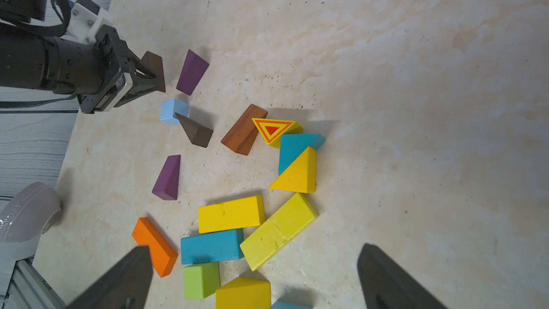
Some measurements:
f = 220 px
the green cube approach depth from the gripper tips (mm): 84
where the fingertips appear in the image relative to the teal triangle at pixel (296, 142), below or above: below
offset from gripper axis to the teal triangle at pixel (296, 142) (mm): right 39 and down 24
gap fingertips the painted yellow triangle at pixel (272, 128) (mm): 151
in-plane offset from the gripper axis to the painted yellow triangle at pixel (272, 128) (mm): right 15 and down 21
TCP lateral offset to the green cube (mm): left 63
